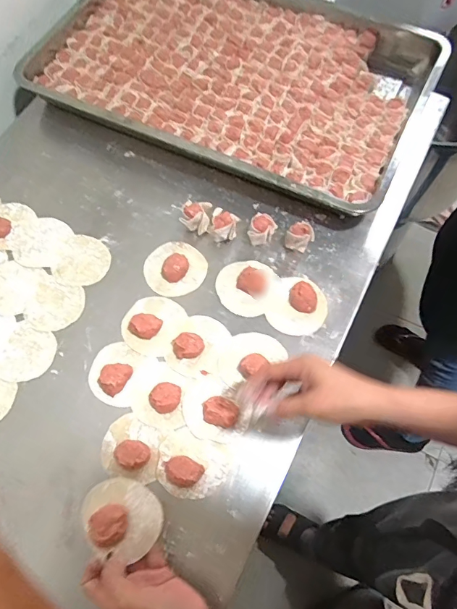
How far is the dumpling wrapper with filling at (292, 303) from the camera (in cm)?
56.7
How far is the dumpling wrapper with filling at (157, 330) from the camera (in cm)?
54.3
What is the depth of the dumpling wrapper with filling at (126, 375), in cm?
51.9
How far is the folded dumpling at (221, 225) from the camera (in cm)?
58.8
